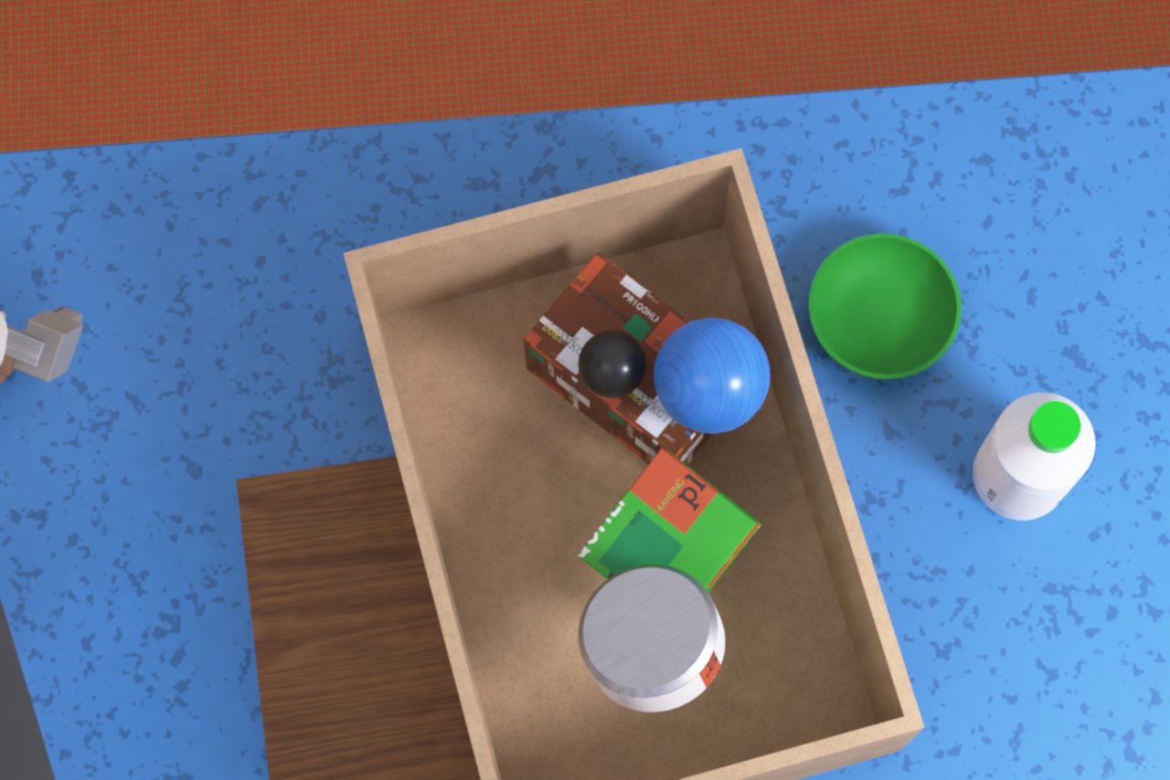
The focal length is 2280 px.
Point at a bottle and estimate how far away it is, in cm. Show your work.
Pixel: (1033, 456)
Opposite edges: (994, 425), (1071, 487)
Apparent size = √((1071 − 994)² + (487 − 425)²) = 99 px
Real size ≈ 6.1 cm
Depth = focal length × real size ÷ apparent size = 2280 × 6.1 ÷ 99 = 140.5 cm
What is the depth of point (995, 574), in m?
1.495
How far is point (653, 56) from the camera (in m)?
2.418
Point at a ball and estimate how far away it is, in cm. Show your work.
Pixel: (611, 363)
Opposite edges: (578, 364), (645, 364)
Apparent size = 645 − 578 = 67 px
Real size ≈ 4.2 cm
Depth = focal length × real size ÷ apparent size = 2280 × 4.2 ÷ 67 = 142.9 cm
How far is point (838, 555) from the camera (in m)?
1.436
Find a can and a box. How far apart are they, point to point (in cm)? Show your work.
Can: pixel (652, 637), depth ≈ 135.6 cm
Box: pixel (671, 525), depth ≈ 140.9 cm
Offset in the image plane ≈ 6.5 cm
Depth offset = 140.9 − 135.6 = 5.3 cm
Total distance = √(offset in the image plane² + depth offset²) = √(6.5² + 5.3²) = 8.4 cm
